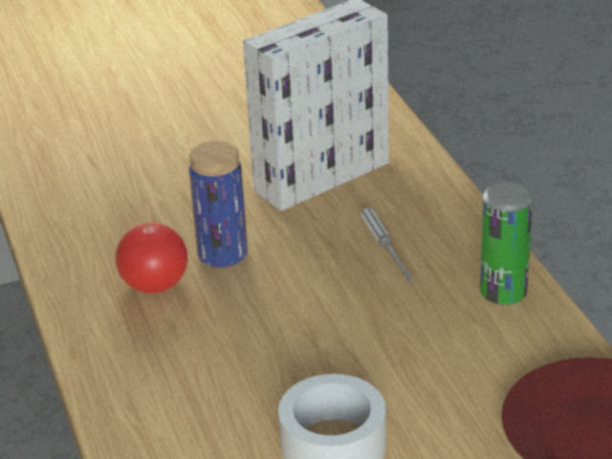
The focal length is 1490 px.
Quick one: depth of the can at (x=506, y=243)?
1.60m.
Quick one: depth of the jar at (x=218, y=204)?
1.67m.
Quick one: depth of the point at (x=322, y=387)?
1.48m.
